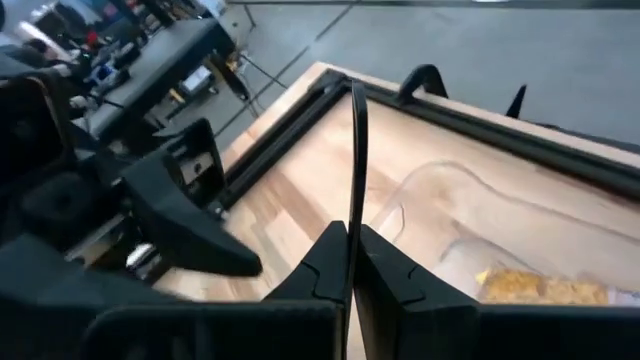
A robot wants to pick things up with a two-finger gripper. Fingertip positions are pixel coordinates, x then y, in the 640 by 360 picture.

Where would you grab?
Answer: [[390, 86], [426, 89]]

